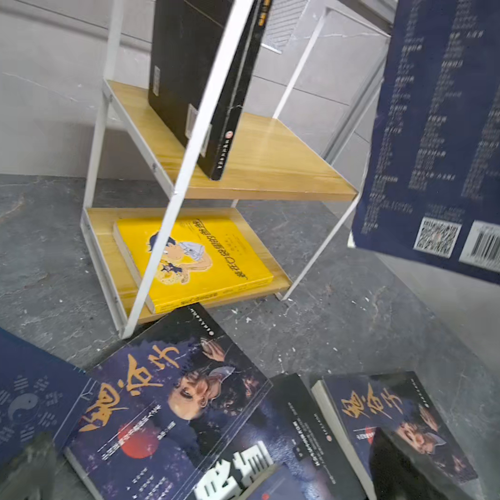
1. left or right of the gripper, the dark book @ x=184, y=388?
Left
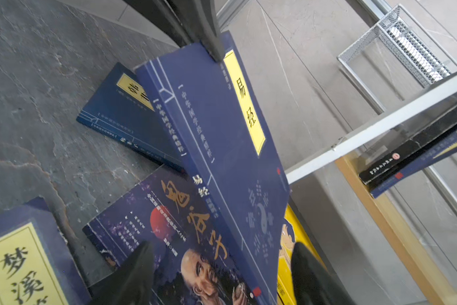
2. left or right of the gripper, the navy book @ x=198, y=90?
Left
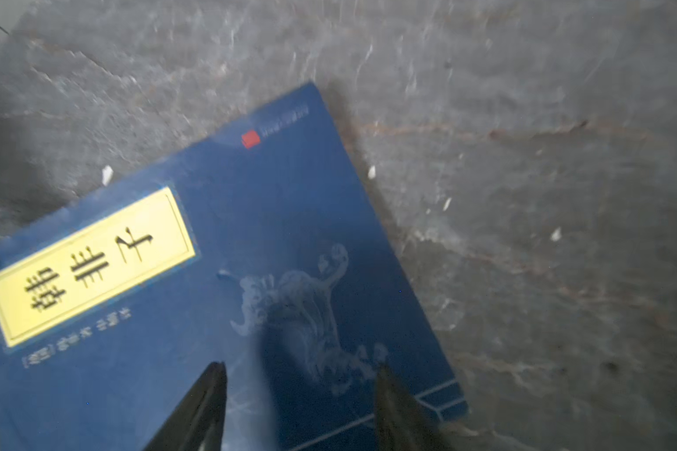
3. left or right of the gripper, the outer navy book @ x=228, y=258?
Left
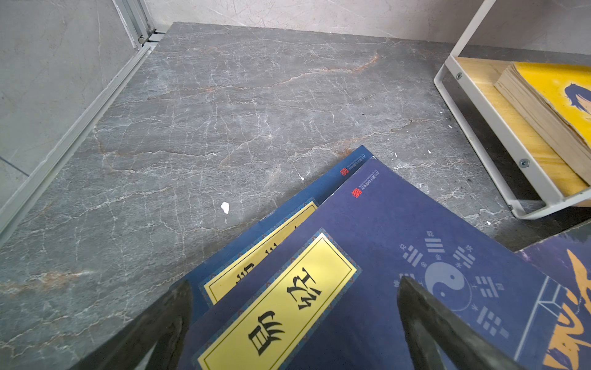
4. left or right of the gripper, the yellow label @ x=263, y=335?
Left
